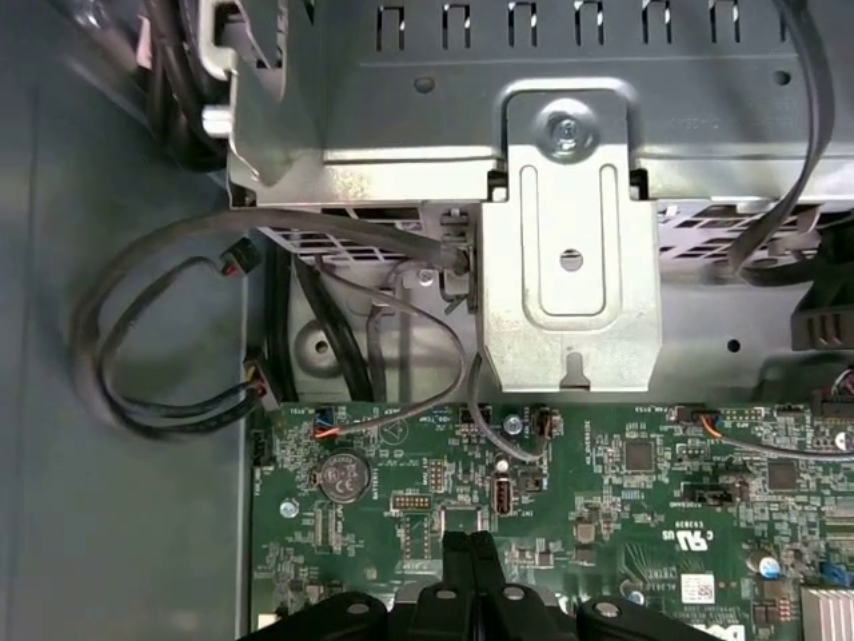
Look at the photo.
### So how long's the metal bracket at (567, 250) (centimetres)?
8.2

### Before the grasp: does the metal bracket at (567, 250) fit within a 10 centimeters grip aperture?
Yes

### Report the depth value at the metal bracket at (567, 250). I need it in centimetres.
14.4

